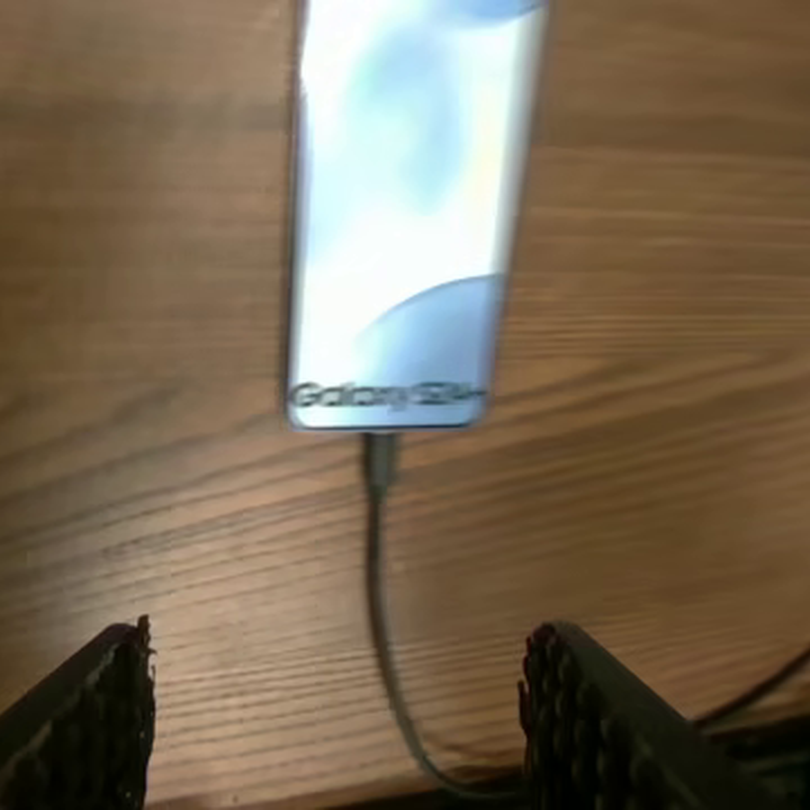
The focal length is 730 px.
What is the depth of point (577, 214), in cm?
26.4
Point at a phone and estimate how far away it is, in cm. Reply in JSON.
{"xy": [417, 66], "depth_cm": 22.6}
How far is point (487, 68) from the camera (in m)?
0.230
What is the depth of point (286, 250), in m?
0.243
